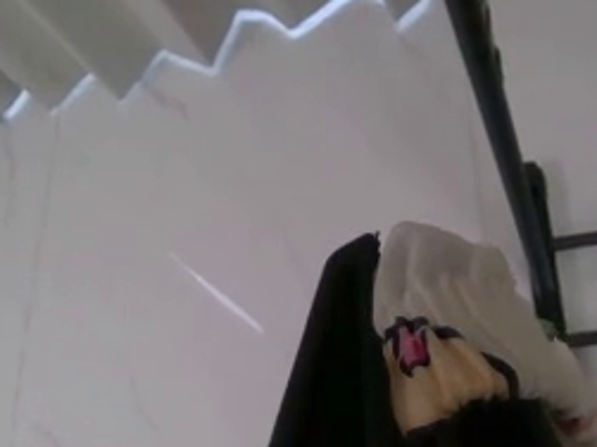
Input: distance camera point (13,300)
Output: About 56.5 inches from the camera.
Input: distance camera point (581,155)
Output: About 45.3 inches from the camera.
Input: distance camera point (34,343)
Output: About 54.0 inches from the camera.
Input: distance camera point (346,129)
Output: About 52.3 inches from the camera.
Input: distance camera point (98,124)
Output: About 60.8 inches from the camera.
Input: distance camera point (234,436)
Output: About 45.5 inches from the camera.
